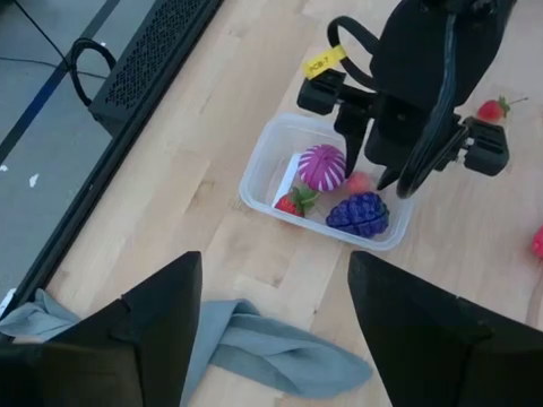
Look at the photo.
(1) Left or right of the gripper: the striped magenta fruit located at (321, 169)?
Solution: right
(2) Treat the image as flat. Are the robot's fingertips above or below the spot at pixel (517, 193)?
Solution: below
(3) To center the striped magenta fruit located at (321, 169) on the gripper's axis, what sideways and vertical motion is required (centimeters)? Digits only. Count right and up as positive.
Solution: [7.2, -4.2]
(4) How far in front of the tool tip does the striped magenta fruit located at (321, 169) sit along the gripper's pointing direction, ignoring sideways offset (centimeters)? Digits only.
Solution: 29.4
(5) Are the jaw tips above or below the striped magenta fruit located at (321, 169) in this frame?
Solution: below
